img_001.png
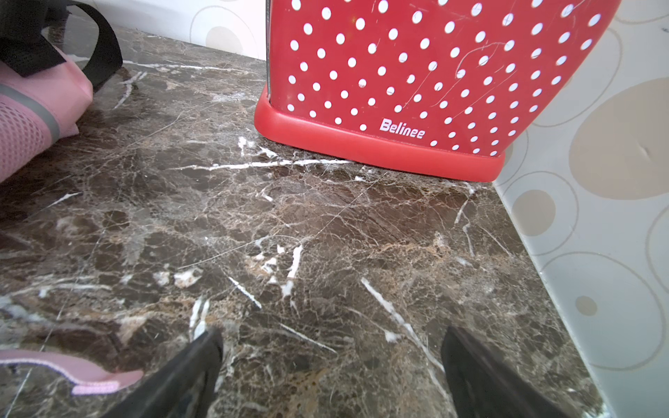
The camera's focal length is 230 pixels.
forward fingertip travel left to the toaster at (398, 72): 147 mm
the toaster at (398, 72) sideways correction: Right: 50 mm
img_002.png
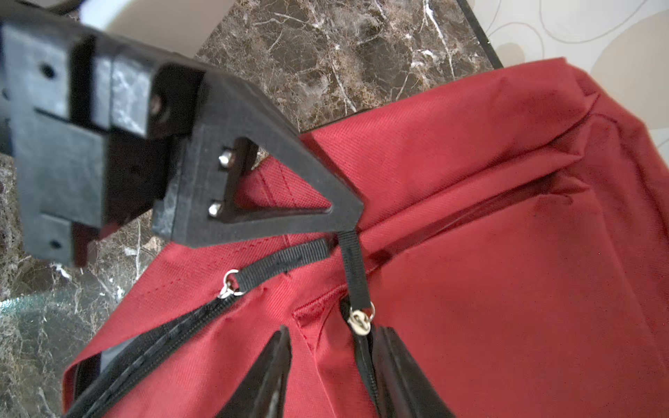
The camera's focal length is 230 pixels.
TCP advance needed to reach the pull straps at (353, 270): 30 mm
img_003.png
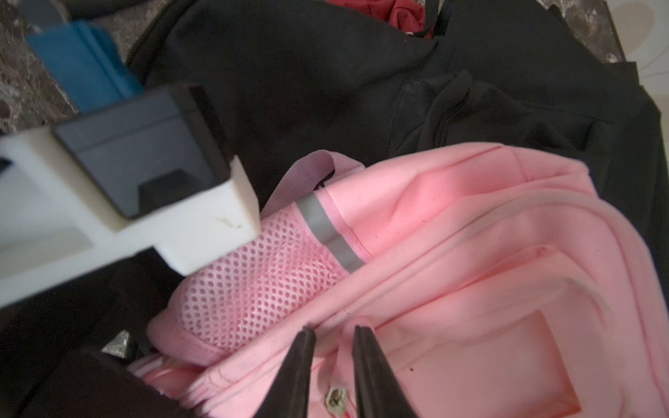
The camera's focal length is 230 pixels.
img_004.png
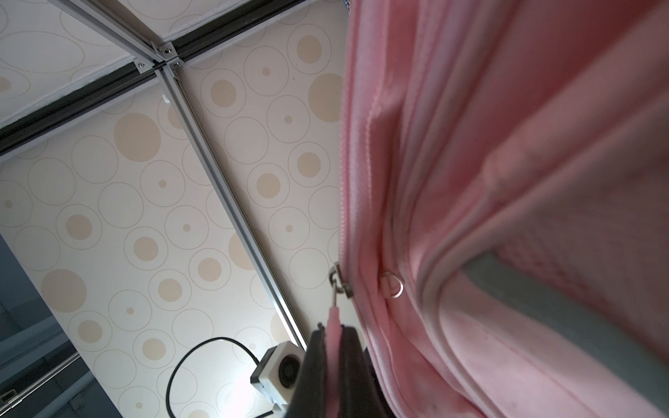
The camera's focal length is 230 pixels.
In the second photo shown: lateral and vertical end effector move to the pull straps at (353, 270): Right: 10 mm and up: 9 mm
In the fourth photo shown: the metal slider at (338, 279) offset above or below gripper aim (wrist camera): Up: 28 mm
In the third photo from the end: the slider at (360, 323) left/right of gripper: Right
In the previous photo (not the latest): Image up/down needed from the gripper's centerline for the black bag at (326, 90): Up
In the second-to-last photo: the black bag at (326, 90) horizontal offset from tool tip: Left: 6 mm
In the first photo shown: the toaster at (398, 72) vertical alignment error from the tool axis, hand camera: Up: 94 mm
